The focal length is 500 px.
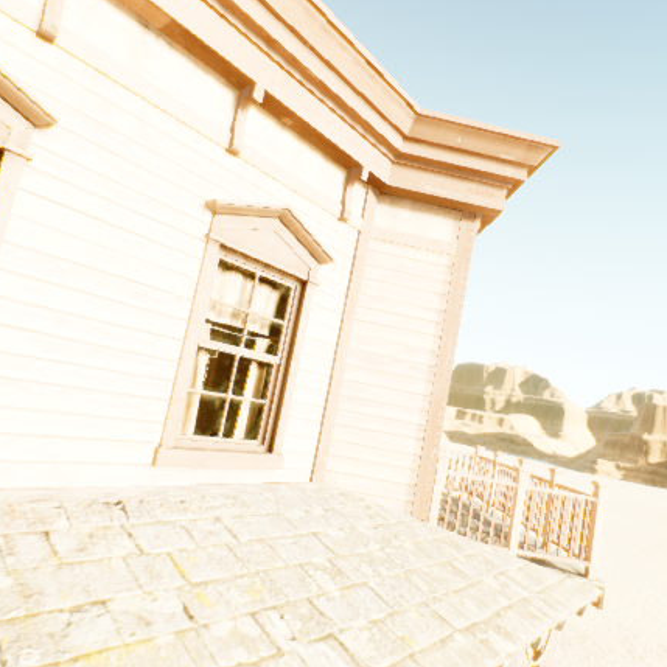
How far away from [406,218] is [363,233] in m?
0.57

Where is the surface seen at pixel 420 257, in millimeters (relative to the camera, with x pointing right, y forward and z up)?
(989, 5535, 845)

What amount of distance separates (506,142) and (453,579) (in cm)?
431

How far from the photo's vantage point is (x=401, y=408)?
5.32m

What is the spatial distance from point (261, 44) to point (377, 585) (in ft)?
14.0

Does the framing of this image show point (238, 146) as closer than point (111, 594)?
No

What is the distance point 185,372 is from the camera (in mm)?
3968

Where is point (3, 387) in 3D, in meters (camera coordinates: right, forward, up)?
(-1.99, 3.13, -0.33)

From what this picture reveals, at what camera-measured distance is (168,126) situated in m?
3.81

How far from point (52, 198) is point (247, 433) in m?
2.57

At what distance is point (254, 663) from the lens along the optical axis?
2.46 metres

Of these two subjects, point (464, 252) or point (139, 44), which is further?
point (464, 252)

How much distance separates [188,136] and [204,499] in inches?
111

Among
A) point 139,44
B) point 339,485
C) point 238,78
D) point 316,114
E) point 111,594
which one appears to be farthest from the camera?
point 339,485

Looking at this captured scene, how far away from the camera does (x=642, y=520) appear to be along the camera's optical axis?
1507 inches

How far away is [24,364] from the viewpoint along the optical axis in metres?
3.20

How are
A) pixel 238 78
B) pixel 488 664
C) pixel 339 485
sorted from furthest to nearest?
pixel 339 485 → pixel 238 78 → pixel 488 664

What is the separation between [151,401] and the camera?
3.81 meters

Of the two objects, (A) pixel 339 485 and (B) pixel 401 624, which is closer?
(B) pixel 401 624

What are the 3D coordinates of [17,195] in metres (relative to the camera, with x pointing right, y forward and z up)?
(-1.90, 3.14, 0.83)

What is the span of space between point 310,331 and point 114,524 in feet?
8.04

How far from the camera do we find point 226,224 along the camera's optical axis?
417 centimetres

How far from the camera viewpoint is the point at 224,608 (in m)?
2.77
